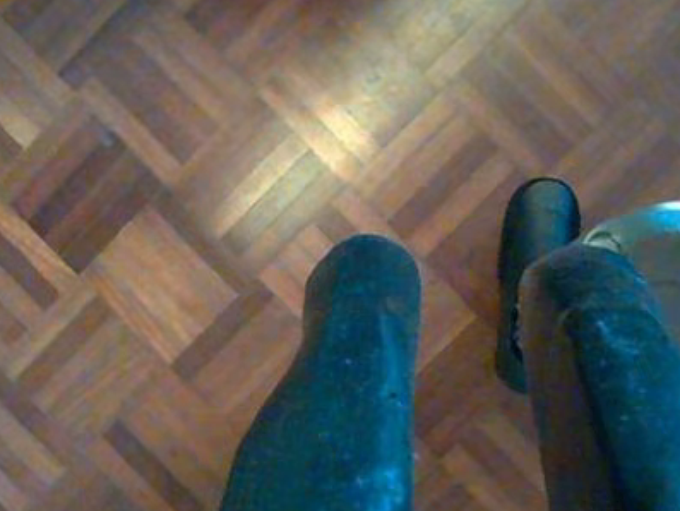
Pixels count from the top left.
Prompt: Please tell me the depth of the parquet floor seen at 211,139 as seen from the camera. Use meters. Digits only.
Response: 0.670

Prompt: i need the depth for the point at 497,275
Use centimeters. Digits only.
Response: 63.1

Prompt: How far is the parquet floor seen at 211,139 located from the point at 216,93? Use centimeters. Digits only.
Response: 4.4

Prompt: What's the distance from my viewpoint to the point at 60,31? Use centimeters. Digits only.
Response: 68.6

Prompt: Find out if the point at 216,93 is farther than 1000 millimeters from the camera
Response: No.

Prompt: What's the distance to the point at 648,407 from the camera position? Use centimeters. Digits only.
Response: 5.9

